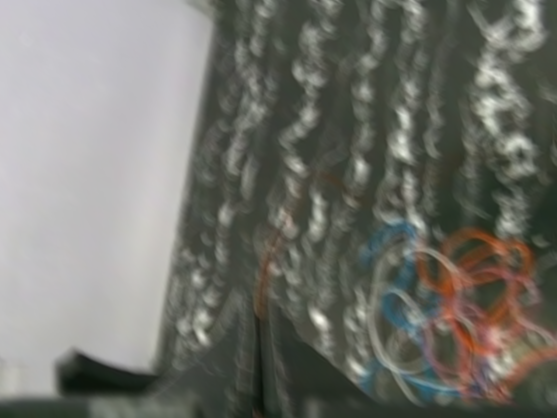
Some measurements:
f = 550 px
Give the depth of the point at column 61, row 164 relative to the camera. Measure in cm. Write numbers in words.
Eighty-two centimetres.
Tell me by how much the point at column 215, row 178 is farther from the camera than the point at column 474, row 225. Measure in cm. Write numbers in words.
Thirty centimetres.
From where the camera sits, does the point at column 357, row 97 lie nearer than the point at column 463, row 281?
No.
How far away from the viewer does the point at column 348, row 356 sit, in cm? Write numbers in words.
Sixty-three centimetres.
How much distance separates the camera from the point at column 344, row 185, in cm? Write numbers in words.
Sixty-eight centimetres.
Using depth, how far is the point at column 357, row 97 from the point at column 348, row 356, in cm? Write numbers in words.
Thirty-two centimetres.
